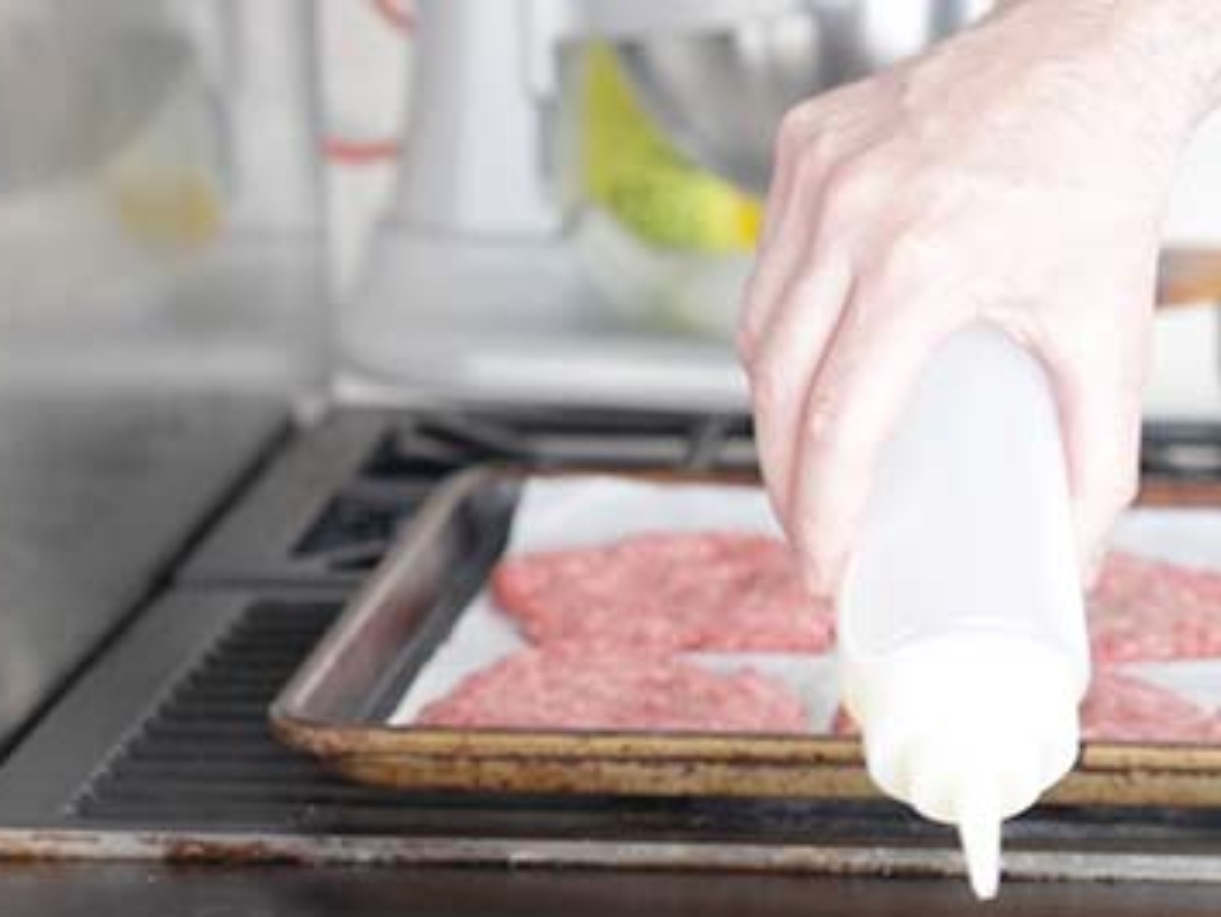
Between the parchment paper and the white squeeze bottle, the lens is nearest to the white squeeze bottle.
